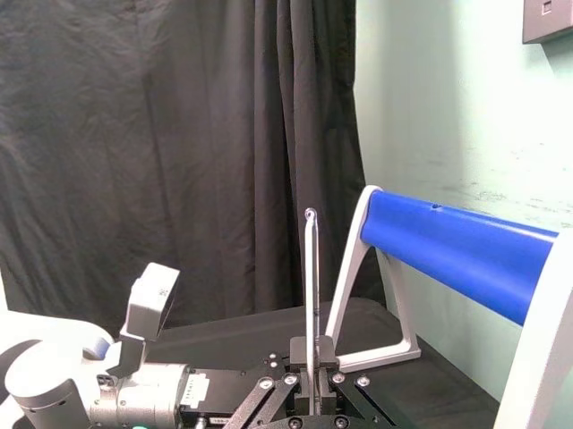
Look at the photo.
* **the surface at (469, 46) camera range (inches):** 30
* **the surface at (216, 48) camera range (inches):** 42
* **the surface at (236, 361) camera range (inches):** 23
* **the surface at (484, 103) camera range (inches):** 29
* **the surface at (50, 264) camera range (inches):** 50
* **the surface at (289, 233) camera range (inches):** 41
